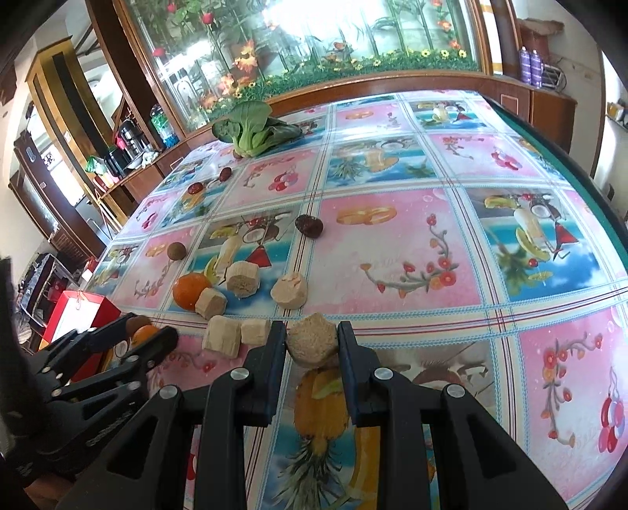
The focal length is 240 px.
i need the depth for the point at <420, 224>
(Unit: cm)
18 centimeters
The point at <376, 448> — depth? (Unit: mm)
93 millimeters
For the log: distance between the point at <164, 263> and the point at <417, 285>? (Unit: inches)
11 inches
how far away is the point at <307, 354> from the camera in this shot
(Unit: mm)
103 millimeters
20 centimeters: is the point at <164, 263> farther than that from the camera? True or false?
true
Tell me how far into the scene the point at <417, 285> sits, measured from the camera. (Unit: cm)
15 centimeters
